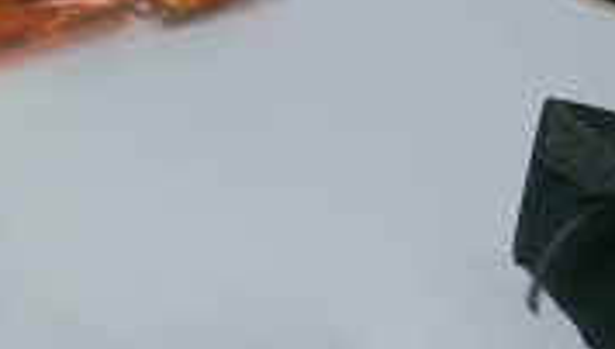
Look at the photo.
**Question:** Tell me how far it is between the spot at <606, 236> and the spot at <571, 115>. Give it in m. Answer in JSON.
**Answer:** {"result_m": 0.014}

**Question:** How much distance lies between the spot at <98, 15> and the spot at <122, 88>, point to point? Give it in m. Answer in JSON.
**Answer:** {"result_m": 0.072}

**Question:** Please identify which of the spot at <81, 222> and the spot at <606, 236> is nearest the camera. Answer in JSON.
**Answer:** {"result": "spot at <606, 236>"}

